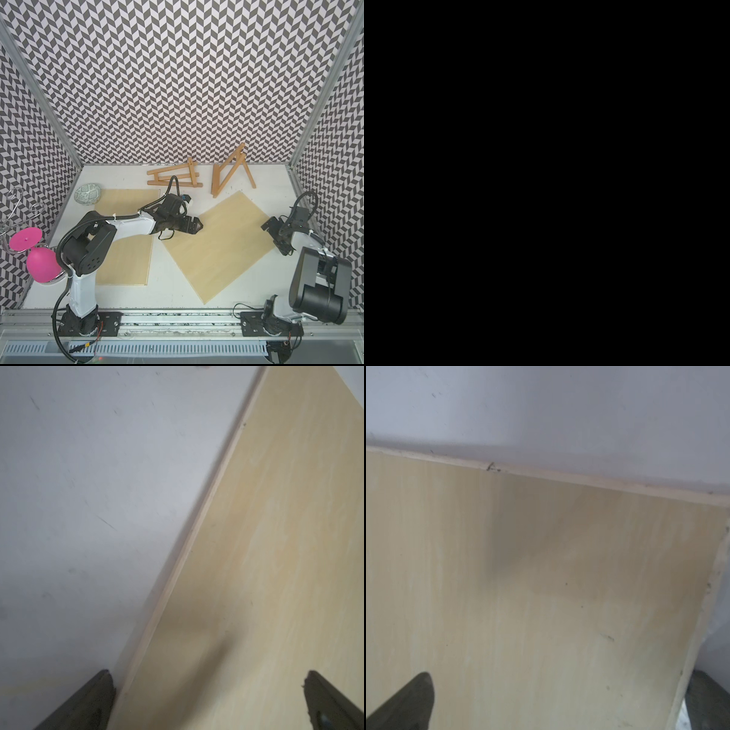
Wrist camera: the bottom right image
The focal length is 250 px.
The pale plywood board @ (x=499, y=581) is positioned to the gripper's left.
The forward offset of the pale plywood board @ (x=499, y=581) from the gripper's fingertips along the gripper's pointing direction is 0.04m.
